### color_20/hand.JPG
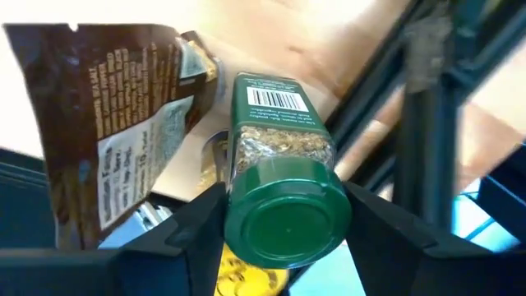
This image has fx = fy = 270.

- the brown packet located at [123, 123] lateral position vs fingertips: 2 inches to the left.
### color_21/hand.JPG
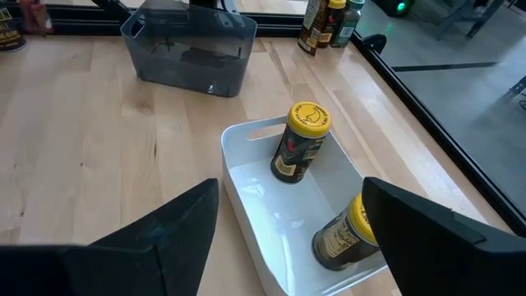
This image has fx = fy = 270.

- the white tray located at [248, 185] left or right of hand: Left.
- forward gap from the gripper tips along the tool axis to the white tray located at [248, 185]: 9 inches.
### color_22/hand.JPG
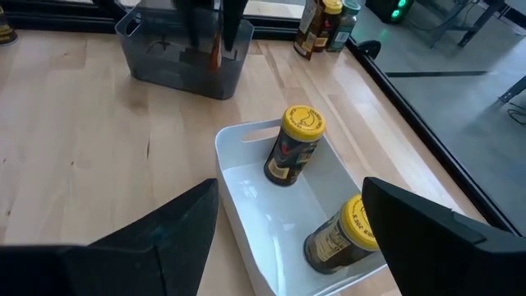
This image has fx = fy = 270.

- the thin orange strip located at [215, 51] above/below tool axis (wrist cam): 2 inches up.
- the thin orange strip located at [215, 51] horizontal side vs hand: Left.
